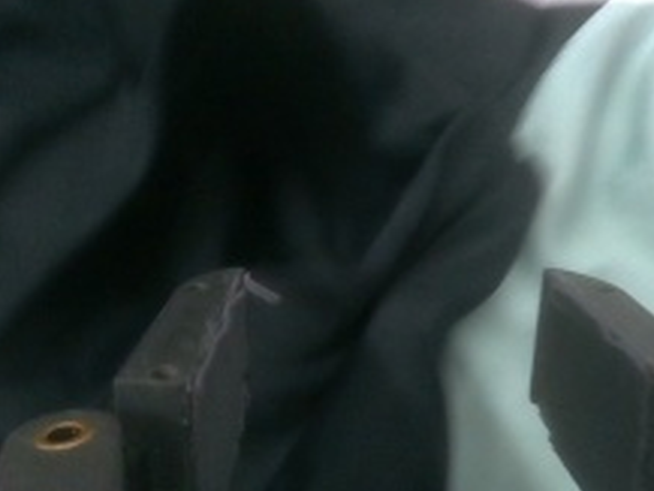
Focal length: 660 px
Determine whether pixel column 507, row 459 is located at a distance greater than 0.21 m from the camera. no
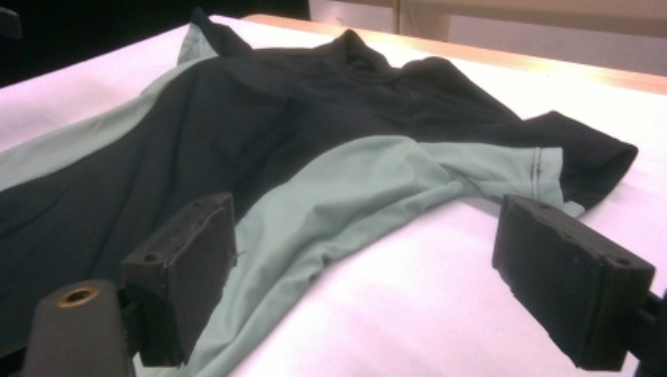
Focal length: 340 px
Determine whether pixel column 331, row 140 is located at a distance greater than 0.1 m from the camera. yes
